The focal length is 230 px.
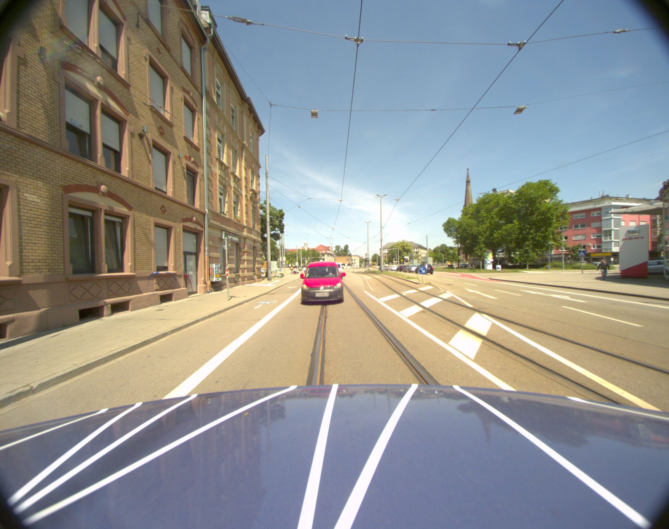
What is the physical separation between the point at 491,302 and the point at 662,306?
218 inches

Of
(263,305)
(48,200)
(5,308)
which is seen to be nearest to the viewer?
(5,308)

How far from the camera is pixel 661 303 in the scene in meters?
9.07

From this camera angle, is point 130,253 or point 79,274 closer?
point 79,274

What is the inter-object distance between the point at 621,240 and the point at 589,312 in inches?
915

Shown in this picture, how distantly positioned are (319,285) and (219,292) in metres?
8.31

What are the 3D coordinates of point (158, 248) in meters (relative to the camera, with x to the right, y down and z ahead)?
(-7.44, -0.77, 9.86)

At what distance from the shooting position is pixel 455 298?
10.6m

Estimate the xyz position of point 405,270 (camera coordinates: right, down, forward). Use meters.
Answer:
(14.20, 0.57, 48.08)

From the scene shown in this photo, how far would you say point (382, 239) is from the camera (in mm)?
43218

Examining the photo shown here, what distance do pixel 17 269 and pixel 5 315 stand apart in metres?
1.02

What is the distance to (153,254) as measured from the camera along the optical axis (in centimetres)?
955

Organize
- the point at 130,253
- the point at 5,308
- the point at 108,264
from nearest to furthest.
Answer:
the point at 5,308 → the point at 108,264 → the point at 130,253

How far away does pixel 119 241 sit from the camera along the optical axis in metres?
8.01

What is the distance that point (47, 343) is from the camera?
519 cm

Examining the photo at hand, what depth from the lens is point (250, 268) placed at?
66.2ft

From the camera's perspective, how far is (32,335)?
214 inches

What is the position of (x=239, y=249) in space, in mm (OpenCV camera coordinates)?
(-7553, -1354, 18401)

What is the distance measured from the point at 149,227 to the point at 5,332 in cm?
505

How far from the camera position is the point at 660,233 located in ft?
60.2

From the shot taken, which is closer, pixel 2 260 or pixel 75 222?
pixel 2 260

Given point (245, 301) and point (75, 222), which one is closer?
point (75, 222)

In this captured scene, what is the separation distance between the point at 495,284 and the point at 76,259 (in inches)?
879
